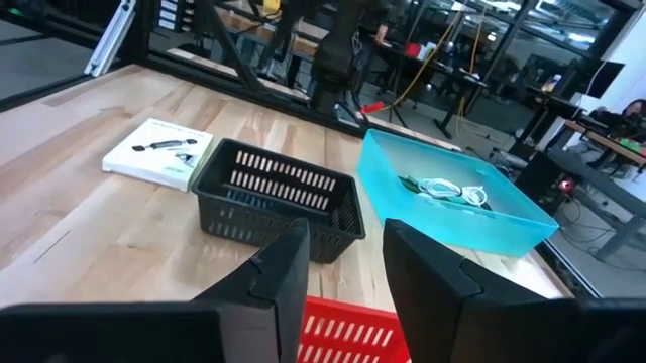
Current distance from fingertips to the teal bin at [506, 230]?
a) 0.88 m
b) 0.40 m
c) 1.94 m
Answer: b)
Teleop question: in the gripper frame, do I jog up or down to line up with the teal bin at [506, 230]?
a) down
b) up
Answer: a)
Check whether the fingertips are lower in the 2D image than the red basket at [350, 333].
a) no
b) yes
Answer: a)
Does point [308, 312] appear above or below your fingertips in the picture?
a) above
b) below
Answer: b)
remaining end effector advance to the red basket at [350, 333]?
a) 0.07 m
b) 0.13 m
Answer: a)
